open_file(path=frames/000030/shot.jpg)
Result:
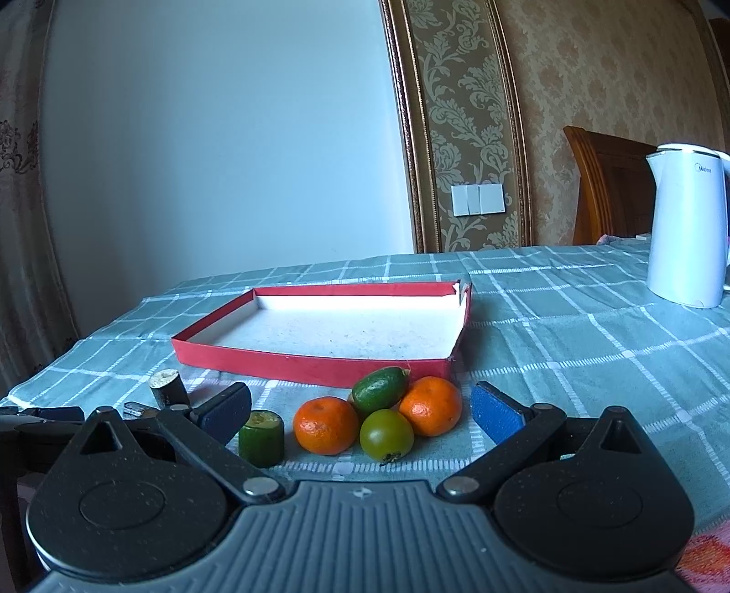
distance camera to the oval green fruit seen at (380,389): 0.230 meters
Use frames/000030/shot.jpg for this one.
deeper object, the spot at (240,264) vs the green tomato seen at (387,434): the spot at (240,264)
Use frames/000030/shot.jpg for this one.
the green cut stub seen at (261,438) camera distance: 0.214 meters
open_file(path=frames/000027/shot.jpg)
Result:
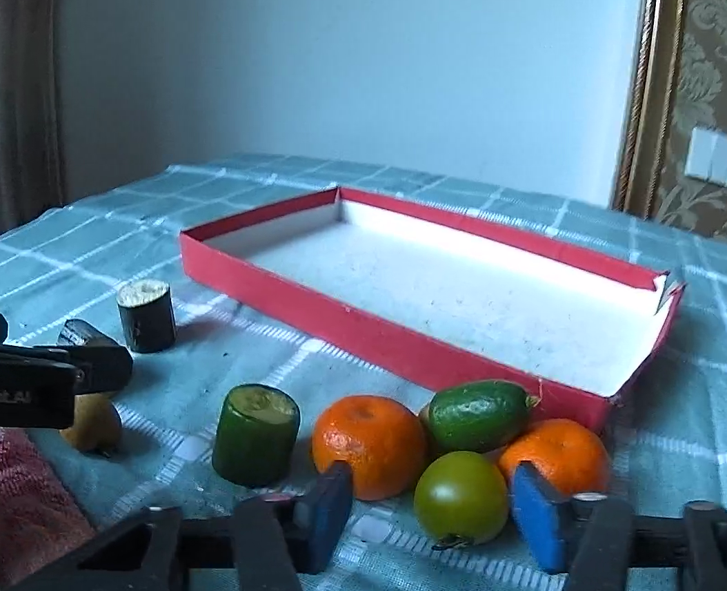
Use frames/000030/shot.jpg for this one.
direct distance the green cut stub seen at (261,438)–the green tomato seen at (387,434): 0.085 meters
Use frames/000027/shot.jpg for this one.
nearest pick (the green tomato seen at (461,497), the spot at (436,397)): the green tomato seen at (461,497)
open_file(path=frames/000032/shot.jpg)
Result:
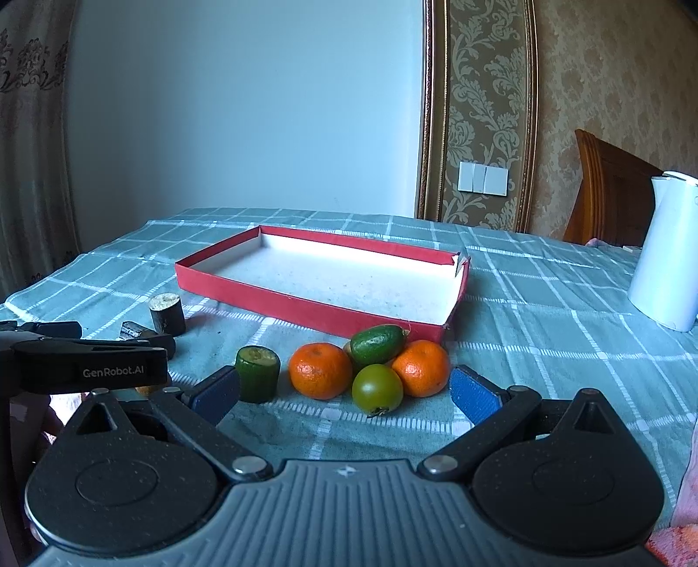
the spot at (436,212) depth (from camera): 0.949 meters
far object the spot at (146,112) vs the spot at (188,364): the spot at (146,112)
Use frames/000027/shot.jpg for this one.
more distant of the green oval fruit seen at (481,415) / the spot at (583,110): the spot at (583,110)
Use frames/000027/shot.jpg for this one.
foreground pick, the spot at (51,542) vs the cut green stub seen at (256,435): the spot at (51,542)
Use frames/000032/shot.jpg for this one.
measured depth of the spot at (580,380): 0.241 meters
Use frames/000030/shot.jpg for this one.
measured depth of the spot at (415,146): 0.872 meters
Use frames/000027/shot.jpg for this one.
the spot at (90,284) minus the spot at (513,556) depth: 0.216 meters
